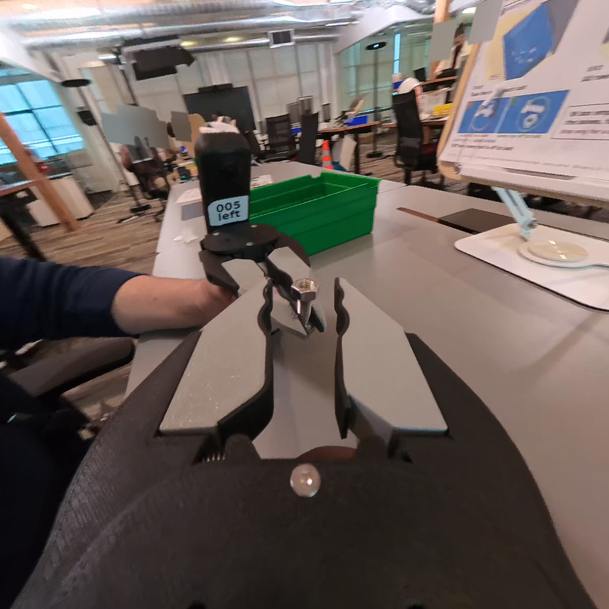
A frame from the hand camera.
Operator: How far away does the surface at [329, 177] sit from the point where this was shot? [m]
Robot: 0.611 meters or so.
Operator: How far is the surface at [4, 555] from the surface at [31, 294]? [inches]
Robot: Around 10.6 inches, point to point.
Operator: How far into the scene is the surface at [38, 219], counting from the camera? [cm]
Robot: The camera is 428.0 centimeters from the surface at [38, 219].
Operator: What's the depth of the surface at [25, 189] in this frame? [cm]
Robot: The camera is 199.8 centimeters from the surface at [25, 189].
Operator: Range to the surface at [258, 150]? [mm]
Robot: 4879 millimeters, roughly.
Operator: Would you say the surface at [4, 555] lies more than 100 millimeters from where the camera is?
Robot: Yes.
